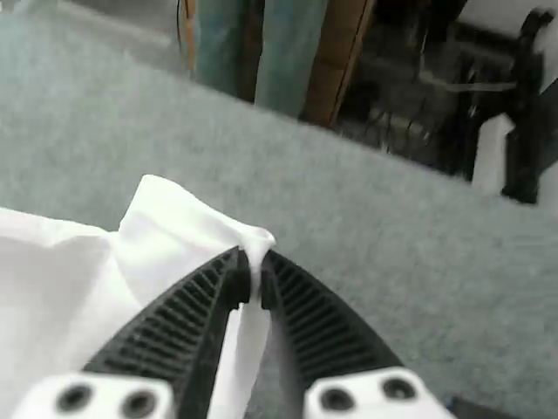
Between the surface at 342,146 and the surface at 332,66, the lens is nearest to the surface at 342,146.
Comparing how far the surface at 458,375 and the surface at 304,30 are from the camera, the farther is the surface at 304,30.
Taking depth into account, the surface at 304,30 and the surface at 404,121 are 660 mm apart.
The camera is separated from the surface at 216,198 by 357 mm.
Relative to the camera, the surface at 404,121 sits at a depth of 1431 mm.
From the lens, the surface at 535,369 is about 305 mm away.
